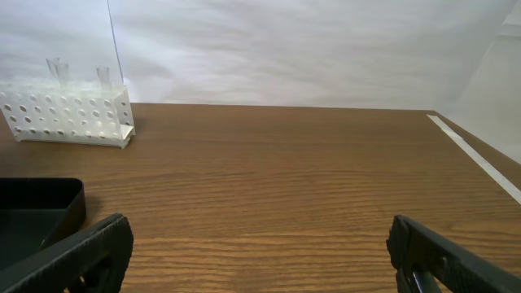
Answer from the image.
Q1. Figure out whether the tray seen at (40, 203) lies left or right of the hand.
A1. left

Q2. What is the projected distance from the fingertips to the rack seen at (69, 114) along the approach direction? Roughly is fine. Spell it out.
A2. two hundred eighty-eight millimetres

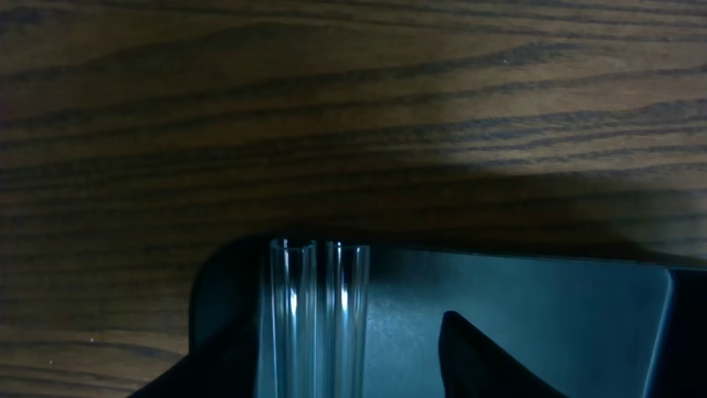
Q3. Figure out whether the tray seen at (552, 321) lies left or right of the hand.
A3. right

Q4. What is the projected distance from the fingertips to the tray seen at (552, 321) along the approach direction? Roughly is fine. Spell it out.
A4. forty-one millimetres

